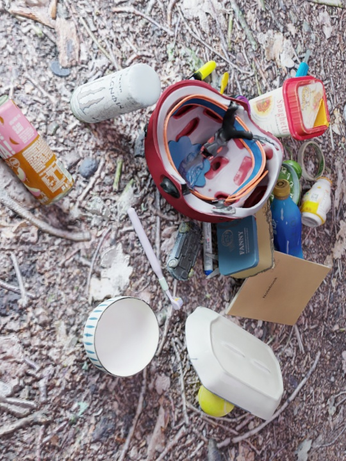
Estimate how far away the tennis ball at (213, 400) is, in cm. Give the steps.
Edge pixels: (198, 390), (232, 410)
True size across the view ≈ 6.8 cm
Apparent size = sqrt((232 - 198)^2 + (410 - 390)^2) = 39 px
Focal length ≈ 590 px
Distance from the camera = focal length * true size / apparent size = 590 * 6.8 / 39 = 102.9 cm
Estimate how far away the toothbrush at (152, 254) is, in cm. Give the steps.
Edge pixels: (127, 209), (179, 309)
True size across the view ≈ 18.5 cm
Apparent size = sqrt((179 - 127)^2 + (309 - 209)^2) = 113 px
Distance from the camera = focal length * true size / apparent size = 590 * 18.5 / 113 = 96.6 cm
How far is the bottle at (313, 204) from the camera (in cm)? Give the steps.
Edge pixels: (324, 176), (309, 226)
True size across the view ≈ 11.2 cm
Apparent size = sqrt((324 - 309)^2 + (226 - 176)^2) = 52 px
Distance from the camera = focal length * true size / apparent size = 590 * 11.2 / 52 = 127.1 cm
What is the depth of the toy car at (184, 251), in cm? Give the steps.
Edge pixels: (195, 223), (174, 279)
True size across the view ≈ 10.1 cm
Apparent size = sqrt((195 - 174)^2 + (279 - 223)^2) = 60 px
Distance from the camera = focal length * true size / apparent size = 590 * 10.1 / 60 = 99.3 cm
